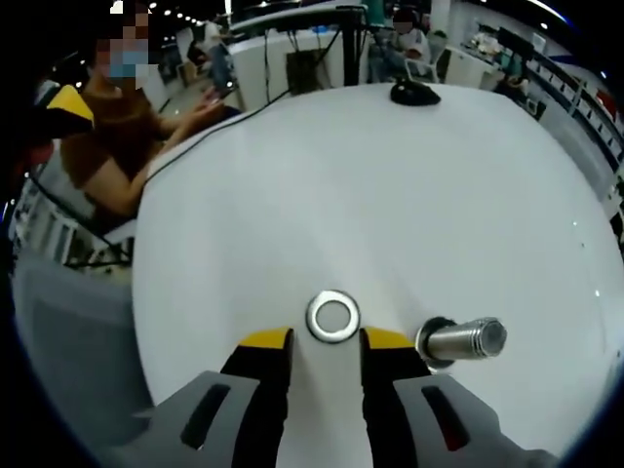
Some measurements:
The surface at (239, 142) farther than the surface at (172, 231) by?
(A) 3 centimetres
(B) 6 centimetres
Answer: B
I want to know how far the washer located at (333, 318) is from the camera.
(A) 7 centimetres
(B) 4 centimetres
(C) 2 centimetres
(D) 13 centimetres
Answer: D
Report the point-to-point distance between the surface at (172, 231) and the washer located at (333, 318).
(A) 6 centimetres
(B) 32 centimetres
(C) 10 centimetres
(D) 18 centimetres
Answer: D
Compare the depth of the surface at (359, 367) and the surface at (227, 204); which is closer to the camera?
(A) the surface at (359, 367)
(B) the surface at (227, 204)
Answer: A
